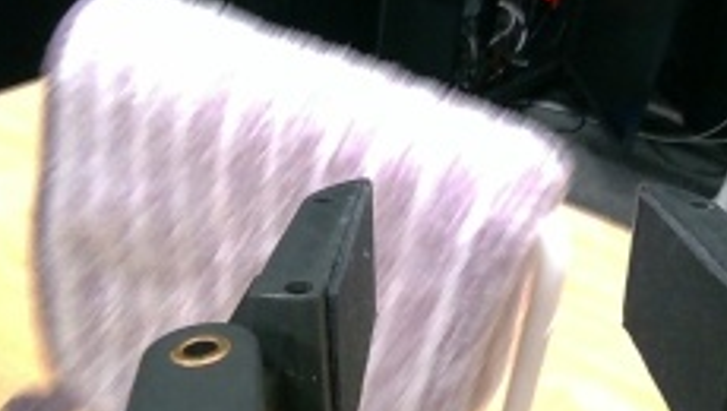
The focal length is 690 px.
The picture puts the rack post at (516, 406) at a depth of 6.8 in.
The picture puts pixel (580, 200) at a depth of 63.3 in.
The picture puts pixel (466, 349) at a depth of 6.4 in.
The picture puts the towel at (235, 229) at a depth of 7.1 in.
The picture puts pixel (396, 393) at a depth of 6.7 in.
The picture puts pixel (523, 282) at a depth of 6.2 in.
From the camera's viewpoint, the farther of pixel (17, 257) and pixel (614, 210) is pixel (614, 210).
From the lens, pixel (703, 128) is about 73.2 in away.
